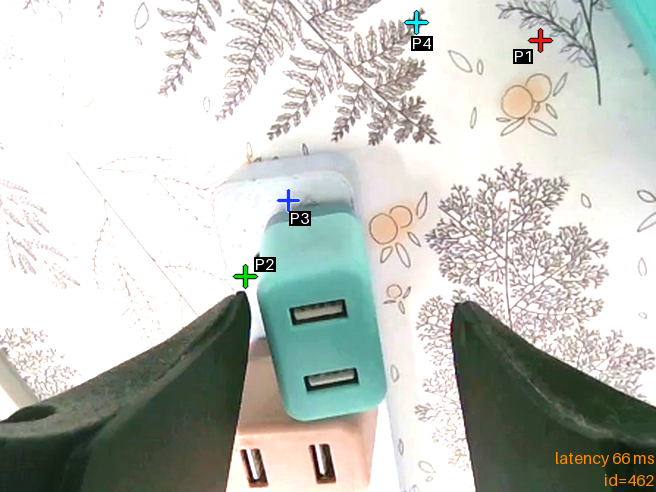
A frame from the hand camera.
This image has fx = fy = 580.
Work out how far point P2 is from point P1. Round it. 5 inches.
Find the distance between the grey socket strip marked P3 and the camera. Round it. 7 inches.
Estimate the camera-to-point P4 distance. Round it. 7 inches.
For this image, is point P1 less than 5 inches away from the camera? No.
